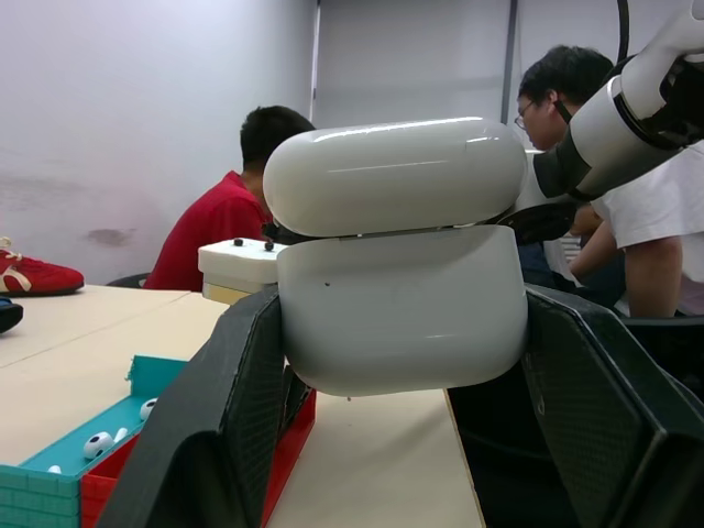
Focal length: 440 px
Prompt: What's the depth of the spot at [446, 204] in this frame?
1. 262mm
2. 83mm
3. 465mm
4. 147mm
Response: 2

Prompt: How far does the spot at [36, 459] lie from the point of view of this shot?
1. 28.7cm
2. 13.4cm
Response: 1

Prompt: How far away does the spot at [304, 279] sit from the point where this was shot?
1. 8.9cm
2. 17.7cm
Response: 1

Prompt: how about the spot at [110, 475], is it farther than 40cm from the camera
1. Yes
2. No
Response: 2

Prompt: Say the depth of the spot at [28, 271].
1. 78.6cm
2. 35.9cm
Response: 1

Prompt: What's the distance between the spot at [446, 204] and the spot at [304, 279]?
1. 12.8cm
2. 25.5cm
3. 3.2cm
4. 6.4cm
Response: 3

